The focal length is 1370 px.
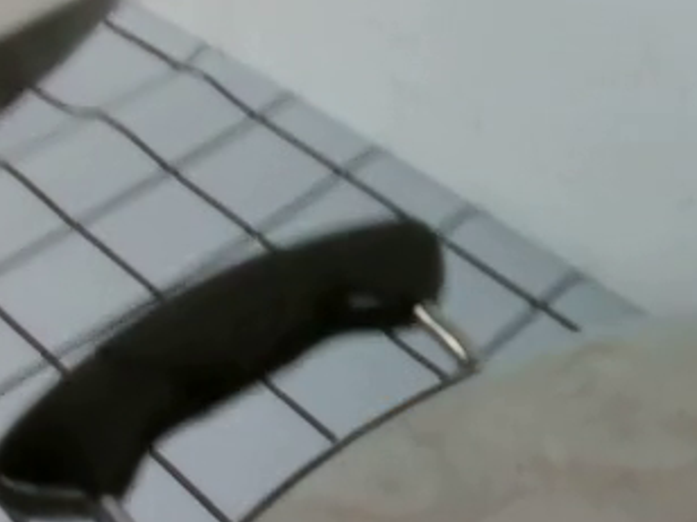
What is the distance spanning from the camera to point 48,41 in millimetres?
585

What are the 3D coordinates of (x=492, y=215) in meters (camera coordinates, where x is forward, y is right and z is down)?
(0.445, 0.047, -0.015)

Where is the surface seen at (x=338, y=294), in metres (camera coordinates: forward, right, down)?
(0.231, -0.002, 0.006)

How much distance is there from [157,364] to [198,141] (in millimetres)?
290

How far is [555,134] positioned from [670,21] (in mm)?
67

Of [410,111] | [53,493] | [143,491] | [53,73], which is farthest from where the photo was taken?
[53,73]

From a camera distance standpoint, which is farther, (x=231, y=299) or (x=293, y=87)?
(x=293, y=87)

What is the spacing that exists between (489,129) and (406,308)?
0.20 m

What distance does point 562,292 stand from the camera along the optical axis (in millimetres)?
417

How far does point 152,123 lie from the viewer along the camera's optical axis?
19.92 inches

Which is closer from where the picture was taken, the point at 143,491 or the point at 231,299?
the point at 231,299

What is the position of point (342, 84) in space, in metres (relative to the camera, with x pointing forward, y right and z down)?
(0.477, -0.002, -0.061)

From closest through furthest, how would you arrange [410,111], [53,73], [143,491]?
[143,491] < [410,111] < [53,73]

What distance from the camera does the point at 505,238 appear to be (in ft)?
1.43

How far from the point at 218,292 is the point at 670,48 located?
0.553 ft

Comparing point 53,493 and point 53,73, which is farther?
point 53,73

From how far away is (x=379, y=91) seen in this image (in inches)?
18.19

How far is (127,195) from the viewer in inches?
18.83

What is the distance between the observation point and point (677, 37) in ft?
1.12

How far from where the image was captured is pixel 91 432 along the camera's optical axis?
0.671ft

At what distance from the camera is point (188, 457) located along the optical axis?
0.39 m

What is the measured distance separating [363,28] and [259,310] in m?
0.24

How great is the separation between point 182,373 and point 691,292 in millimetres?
213
